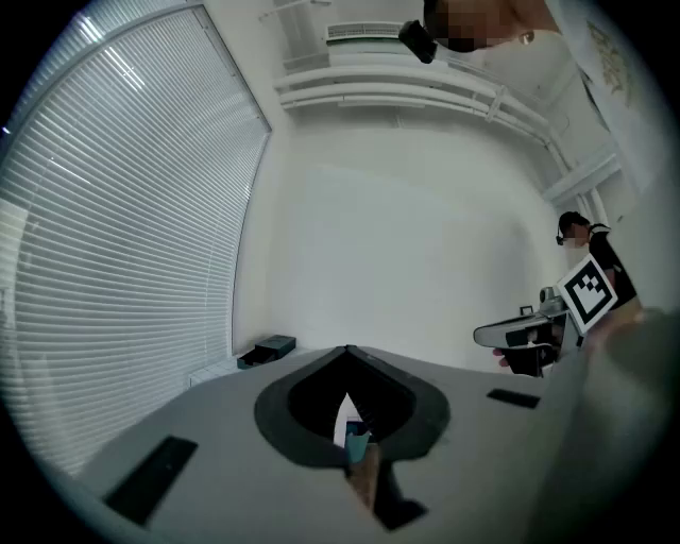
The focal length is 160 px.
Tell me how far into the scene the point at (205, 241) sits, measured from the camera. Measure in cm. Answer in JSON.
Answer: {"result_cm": 60.1}
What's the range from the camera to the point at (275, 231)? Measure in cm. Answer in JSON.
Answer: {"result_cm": 110.7}
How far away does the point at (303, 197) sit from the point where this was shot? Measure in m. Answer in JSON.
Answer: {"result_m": 1.130}
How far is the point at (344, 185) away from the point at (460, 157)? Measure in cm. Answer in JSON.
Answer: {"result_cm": 109.4}
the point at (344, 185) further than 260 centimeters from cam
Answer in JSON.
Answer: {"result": false}
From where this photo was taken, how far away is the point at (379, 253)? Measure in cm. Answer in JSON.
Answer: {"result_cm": 99.5}
